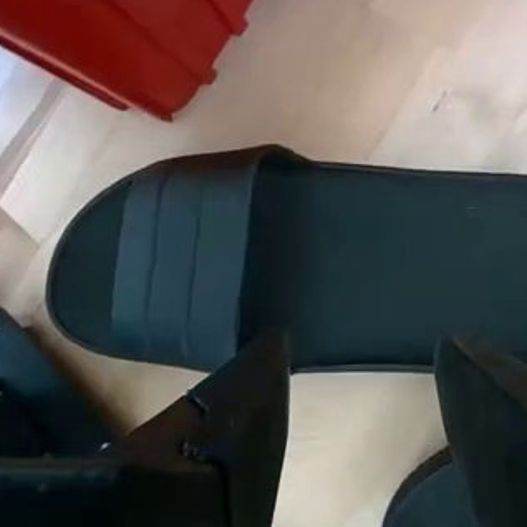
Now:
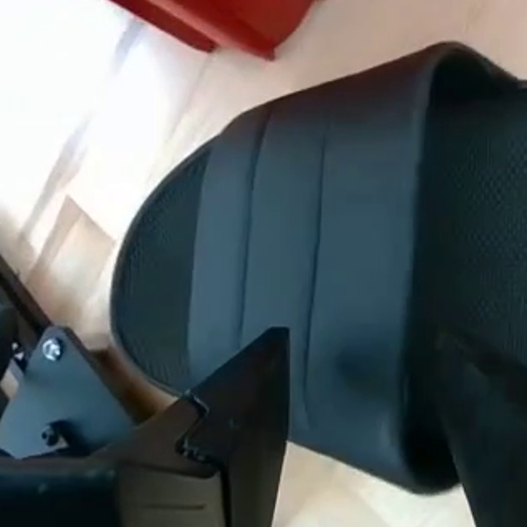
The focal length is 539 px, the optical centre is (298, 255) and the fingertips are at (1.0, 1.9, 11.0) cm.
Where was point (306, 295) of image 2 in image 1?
[188, 290]
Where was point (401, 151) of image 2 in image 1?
[243, 205]
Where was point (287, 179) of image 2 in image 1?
[179, 215]
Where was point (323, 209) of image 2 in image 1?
[200, 235]
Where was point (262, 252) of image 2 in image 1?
[162, 259]
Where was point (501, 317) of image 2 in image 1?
[301, 298]
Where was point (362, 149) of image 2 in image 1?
[222, 201]
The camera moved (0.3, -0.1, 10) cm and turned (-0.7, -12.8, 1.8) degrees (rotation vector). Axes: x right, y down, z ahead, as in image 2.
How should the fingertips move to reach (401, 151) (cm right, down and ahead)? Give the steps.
Match in image 1: (243, 205)
Lens distortion: small
With the camera's turn undone = (243, 205) rotated by (0.7, 12.8, -1.8) degrees = (362, 198)
Shift in y = 198 - 151 = 47 px
Pixels from centre = 198 - 255 = -57 px
Depth = (focal length × move down - pixels from centre × move ahead) / shift = (539 × (-0.1) - (-57) × 10) / 47 = (-53.9 - (-570)) / 47 = 516.1 / 47 = 11.0 cm
Right of the camera = (x - centre x) × depth / focal length = (401 - 298) × 11.0 / 539 = 2.1 cm
Down from the camera = (y - centre y) × depth / focal length = (151 - 255) × 11.0 / 539 = -2.1 cm
From the fingertips = (right, down, depth) - fingertips = (2.1, -2.1, 11.0) - (1.0, 1.9, 11.0) = (1.1, -4.0, 0.0) cm
Between the fingers? no
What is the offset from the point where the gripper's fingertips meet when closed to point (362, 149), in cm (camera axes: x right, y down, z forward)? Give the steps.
Match in image 1: (222, 201)
Lens distortion: small
With the camera's turn undone = (222, 201) rotated by (0.7, 12.8, -1.8) degrees = (341, 195)
Shift in y = 195 - 149 = 46 px
Pixels from centre = 195 - 255 = -60 px
Depth = (focal length × move down - pixels from centre × move ahead) / shift = (539 × (-0.1) - (-60) × 10) / 46 = (-53.9 - (-600)) / 46 = 546.1 / 46 = 11.9 cm
Right of the camera = (x - centre x) × depth / focal length = (362 - 298) × 11.9 / 539 = 1.4 cm
Down from the camera = (y - centre y) × depth / focal length = (149 - 255) × 11.9 / 539 = -2.3 cm
From the fingertips = (right, down, depth) - fingertips = (1.4, -2.3, 11.9) - (1.0, 1.9, 11.0) = (0.4, -4.2, 0.9) cm
Between the fingers? no
